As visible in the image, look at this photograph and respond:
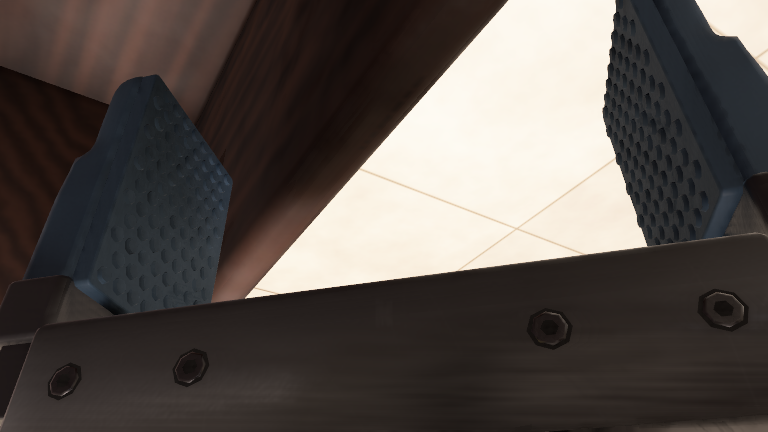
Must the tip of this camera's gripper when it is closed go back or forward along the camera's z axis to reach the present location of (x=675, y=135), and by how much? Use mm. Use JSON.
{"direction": "back", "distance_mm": 42}

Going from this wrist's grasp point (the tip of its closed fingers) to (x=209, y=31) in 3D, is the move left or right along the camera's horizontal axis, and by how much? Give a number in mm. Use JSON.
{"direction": "left", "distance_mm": 93}

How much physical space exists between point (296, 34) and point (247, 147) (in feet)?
0.14

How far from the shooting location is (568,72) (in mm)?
579

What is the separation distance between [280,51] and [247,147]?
0.04 m

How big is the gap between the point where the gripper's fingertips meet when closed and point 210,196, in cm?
5.0

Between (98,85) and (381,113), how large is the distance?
0.27 metres

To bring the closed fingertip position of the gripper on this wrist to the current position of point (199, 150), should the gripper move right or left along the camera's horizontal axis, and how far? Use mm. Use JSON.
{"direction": "left", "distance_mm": 46}

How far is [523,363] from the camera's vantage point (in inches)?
2.38

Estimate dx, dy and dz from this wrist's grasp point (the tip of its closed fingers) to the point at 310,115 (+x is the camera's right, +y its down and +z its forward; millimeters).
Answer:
(-20, 2, 11)

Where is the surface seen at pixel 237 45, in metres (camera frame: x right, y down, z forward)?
(-0.077, -0.090, 0.296)

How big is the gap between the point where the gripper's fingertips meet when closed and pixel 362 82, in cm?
1.4

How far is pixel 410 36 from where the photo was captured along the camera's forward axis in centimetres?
10.5

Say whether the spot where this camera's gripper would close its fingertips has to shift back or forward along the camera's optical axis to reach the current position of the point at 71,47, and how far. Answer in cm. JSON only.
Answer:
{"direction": "forward", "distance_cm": 17.2}

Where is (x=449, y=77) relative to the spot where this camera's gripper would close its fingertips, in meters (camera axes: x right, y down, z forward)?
(0.066, -0.116, 0.452)

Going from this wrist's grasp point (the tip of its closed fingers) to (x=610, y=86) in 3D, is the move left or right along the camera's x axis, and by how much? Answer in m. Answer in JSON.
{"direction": "right", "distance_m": 0.047}

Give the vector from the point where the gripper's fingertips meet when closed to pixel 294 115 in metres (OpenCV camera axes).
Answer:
(-0.026, 0.000, 0.024)

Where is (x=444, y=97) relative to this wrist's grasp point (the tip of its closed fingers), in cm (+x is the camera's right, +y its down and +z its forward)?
(6.3, -10.0, 47.5)

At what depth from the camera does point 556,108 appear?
2.033ft

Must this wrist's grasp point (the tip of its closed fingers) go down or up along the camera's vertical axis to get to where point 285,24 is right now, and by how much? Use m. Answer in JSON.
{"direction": "up", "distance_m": 0.041}
